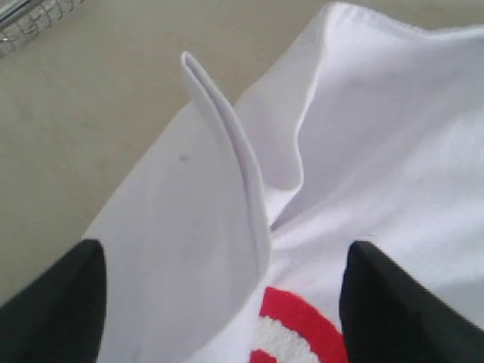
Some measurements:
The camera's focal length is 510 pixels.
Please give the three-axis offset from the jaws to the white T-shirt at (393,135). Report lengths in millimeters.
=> Right by 68 mm, up by 2 mm and forward by 89 mm.
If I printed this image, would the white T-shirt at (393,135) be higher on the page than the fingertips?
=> Yes.
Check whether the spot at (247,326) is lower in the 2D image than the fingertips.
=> Yes.
